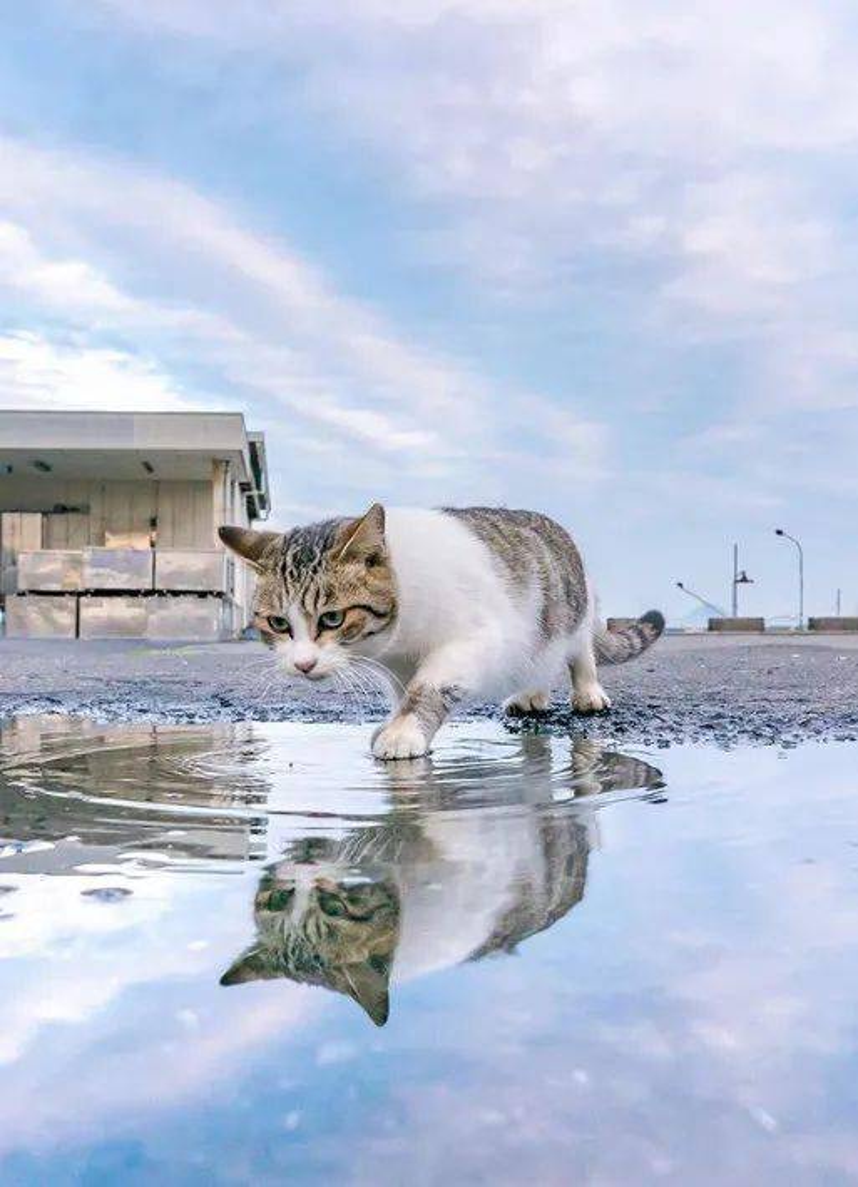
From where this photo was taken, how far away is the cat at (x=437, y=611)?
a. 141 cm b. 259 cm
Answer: a
